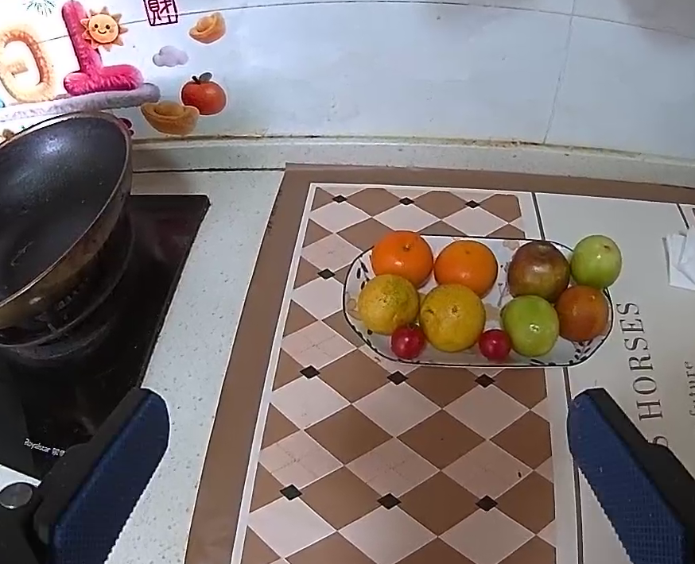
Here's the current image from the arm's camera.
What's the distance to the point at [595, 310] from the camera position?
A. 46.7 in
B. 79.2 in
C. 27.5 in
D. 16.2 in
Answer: D
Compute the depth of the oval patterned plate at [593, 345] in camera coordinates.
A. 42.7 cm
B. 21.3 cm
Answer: A
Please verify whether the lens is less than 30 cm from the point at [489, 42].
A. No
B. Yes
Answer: A
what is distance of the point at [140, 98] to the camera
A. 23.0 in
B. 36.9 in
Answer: A
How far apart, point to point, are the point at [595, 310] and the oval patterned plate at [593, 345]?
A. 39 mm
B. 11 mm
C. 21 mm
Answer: A
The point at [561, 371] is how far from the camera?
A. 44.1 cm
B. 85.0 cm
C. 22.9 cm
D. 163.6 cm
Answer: A
